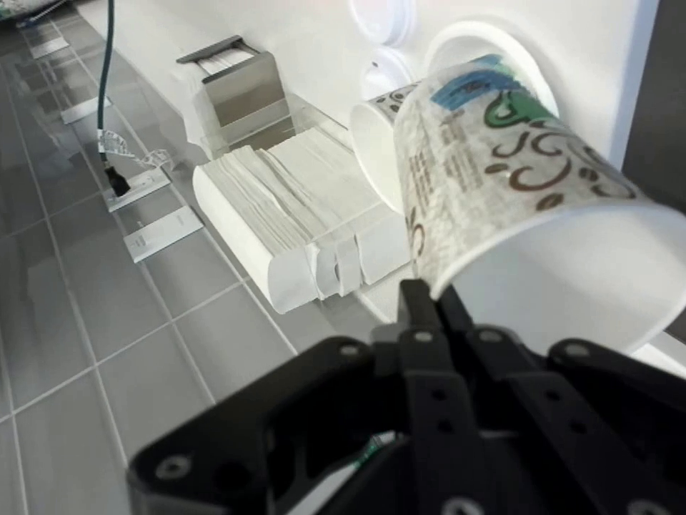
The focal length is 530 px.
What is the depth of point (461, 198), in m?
0.16
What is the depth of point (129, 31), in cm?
144.3
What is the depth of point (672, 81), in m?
0.34
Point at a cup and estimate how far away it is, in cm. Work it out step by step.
Position in the image: (570, 260)
Edges: (394, 125), (655, 334)
Size in pixels = sqrt((655 - 394)**2 + (334 - 125)**2) = 334 px
Physical size ~ 12.8 cm
Depth = focal length * physical size / size in pixels = 530 * 12.8 / 334 = 20.3 cm
